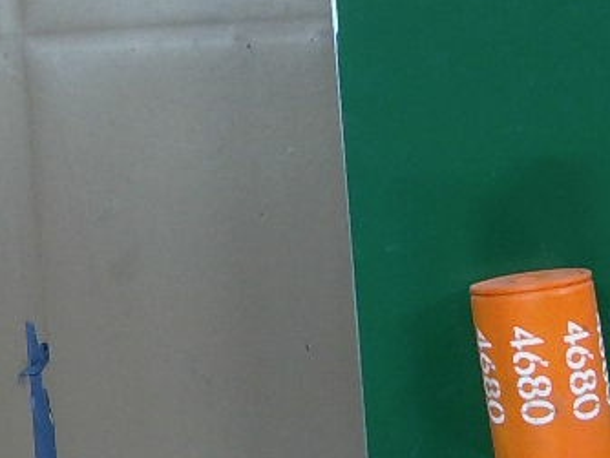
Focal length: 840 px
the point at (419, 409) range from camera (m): 0.331
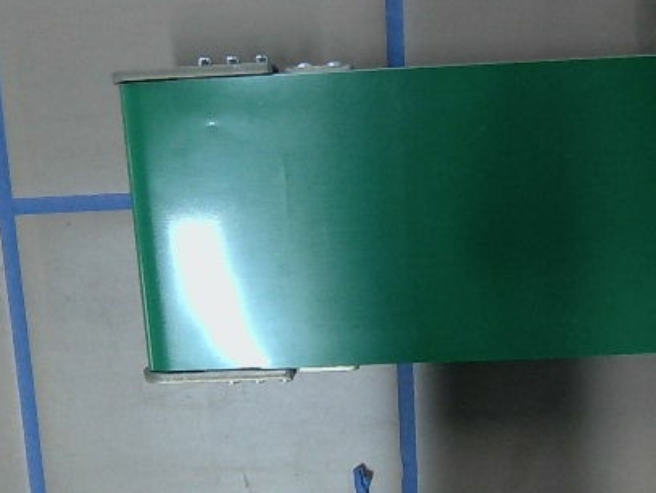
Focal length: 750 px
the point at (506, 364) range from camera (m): 0.451
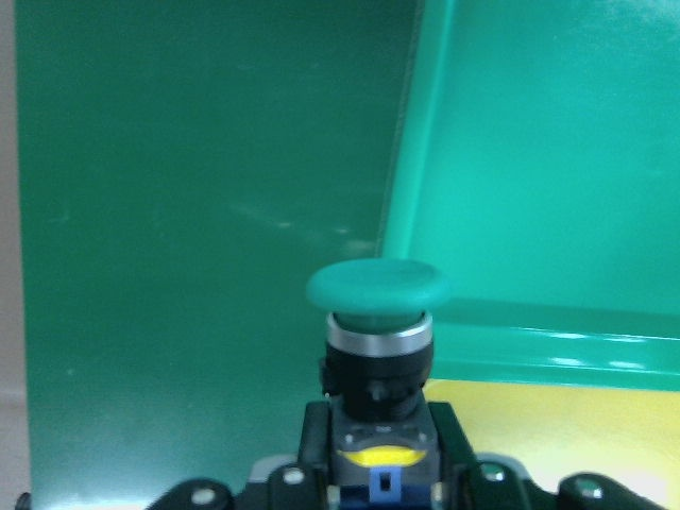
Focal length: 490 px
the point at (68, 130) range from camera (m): 0.186
